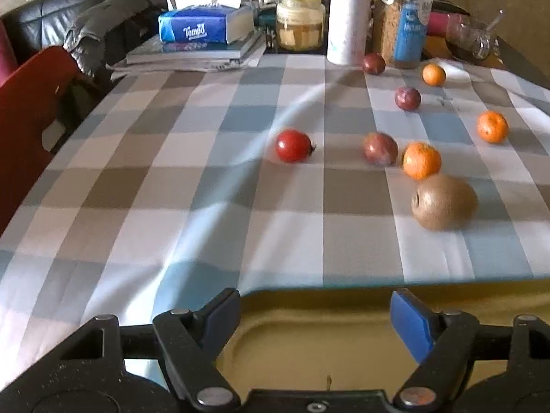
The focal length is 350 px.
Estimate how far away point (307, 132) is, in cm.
39.3
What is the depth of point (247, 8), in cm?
56.1
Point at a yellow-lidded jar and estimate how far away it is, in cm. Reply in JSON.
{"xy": [300, 11], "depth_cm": 52.3}
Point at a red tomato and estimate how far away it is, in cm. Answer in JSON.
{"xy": [295, 145], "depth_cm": 33.6}
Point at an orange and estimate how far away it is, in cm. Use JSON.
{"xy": [421, 159], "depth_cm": 32.5}
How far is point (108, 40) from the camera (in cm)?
62.9
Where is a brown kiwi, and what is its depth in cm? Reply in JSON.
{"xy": [444, 201], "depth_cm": 26.8}
